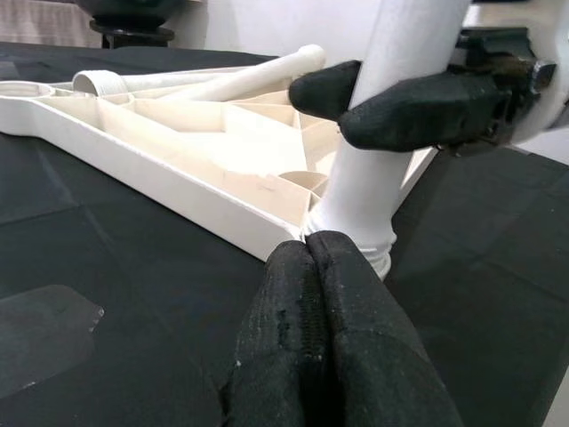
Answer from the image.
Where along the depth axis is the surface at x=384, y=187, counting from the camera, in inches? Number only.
7.3
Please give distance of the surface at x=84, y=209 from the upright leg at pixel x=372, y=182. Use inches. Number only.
7.6
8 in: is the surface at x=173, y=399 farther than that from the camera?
no
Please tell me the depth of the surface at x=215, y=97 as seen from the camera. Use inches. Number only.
16.4
